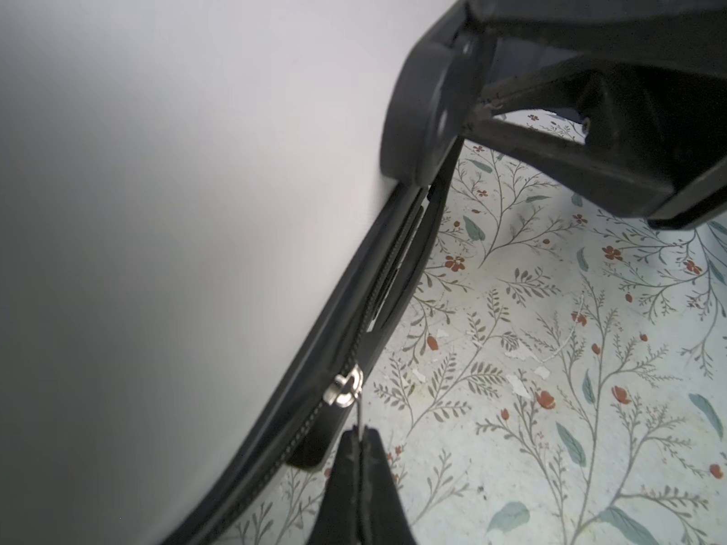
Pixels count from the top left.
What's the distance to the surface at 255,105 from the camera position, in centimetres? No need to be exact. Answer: 4
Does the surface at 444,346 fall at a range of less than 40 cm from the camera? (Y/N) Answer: Y.
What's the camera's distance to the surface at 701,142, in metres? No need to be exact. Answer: 0.10
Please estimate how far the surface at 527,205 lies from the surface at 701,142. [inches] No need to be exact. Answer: 10
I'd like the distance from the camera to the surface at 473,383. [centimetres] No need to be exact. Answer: 21
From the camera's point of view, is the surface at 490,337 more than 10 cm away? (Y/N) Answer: Y.
